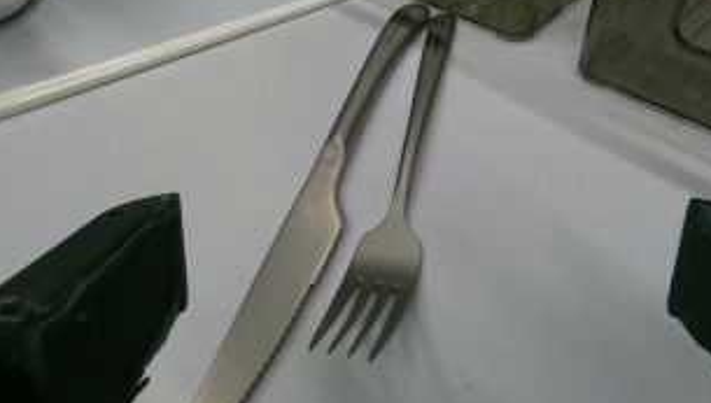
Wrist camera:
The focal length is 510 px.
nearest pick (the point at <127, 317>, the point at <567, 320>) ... the point at <127, 317>
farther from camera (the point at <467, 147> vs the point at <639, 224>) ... the point at <467, 147>
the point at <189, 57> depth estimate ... 26.7 centimeters
